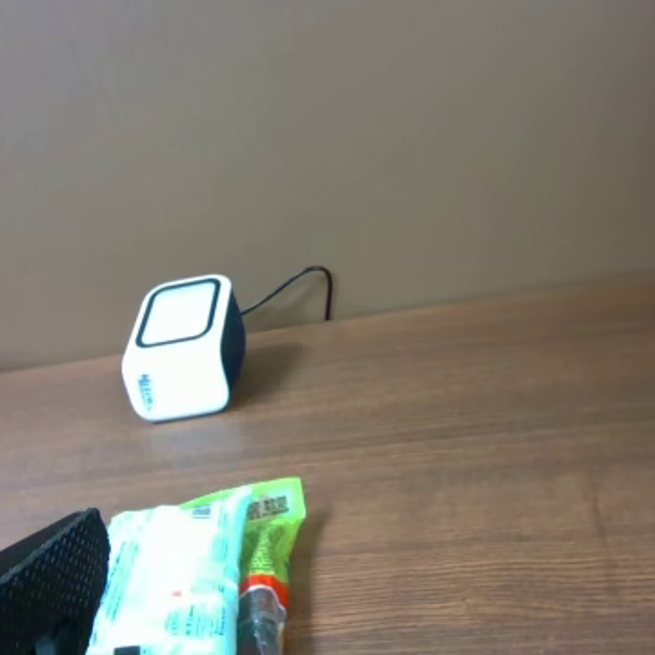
forward distance from fingertips along the approach axis to the packet at pixel (x=277, y=510): 19.8 cm.
the packet at pixel (x=277, y=510) side relative to gripper (left/right): Left.
